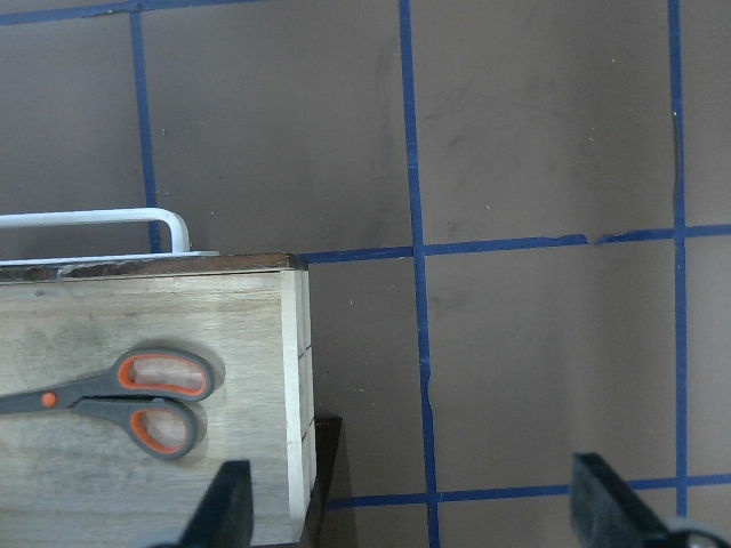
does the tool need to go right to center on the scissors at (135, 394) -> no
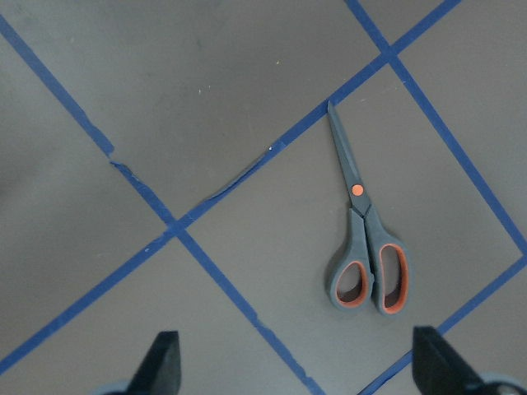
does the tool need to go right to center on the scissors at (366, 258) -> yes
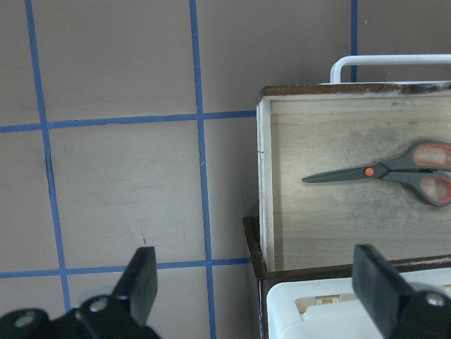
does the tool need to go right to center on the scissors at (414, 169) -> yes
